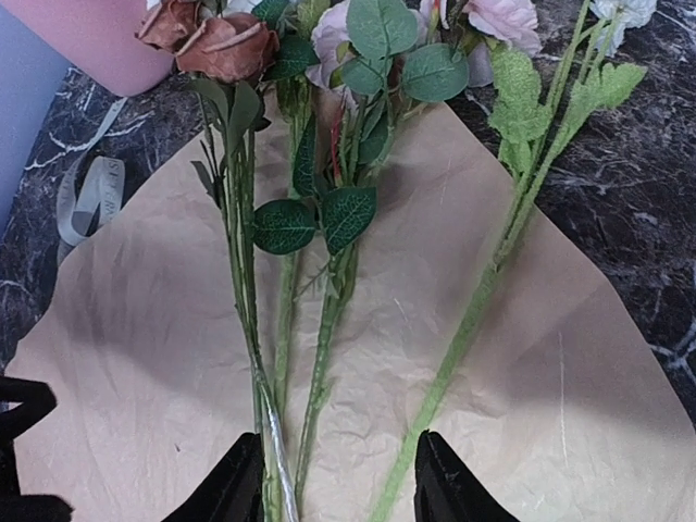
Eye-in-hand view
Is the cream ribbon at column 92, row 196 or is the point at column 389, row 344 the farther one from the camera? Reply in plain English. I think the cream ribbon at column 92, row 196.
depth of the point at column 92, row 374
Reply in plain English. Roughly 25.4 centimeters.
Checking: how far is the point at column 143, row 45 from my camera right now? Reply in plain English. The point at column 143, row 45 sits about 24.8 centimeters away.
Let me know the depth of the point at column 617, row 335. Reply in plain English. 15.1 centimeters or so.
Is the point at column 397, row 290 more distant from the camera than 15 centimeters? yep
